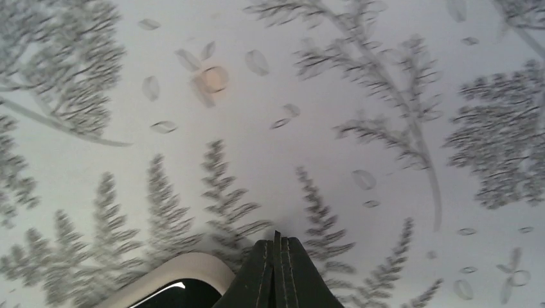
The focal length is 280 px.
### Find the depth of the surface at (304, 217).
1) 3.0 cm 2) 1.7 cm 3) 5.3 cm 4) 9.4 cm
4) 9.4 cm

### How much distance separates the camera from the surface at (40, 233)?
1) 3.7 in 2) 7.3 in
1) 3.7 in

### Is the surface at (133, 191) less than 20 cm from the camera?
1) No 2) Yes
2) Yes

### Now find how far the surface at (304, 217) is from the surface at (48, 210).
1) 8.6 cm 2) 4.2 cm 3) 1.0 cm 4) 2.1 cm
1) 8.6 cm

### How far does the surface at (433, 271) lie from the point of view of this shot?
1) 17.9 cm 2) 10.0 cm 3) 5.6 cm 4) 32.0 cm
2) 10.0 cm

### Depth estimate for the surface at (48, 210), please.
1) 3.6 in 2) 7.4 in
1) 3.6 in

